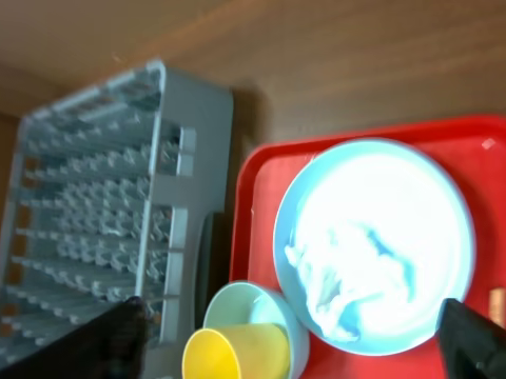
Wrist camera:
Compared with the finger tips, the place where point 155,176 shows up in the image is higher.
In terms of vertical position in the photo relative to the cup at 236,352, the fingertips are further up.
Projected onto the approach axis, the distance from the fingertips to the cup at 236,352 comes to 0.127 metres.
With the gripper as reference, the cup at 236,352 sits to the left.
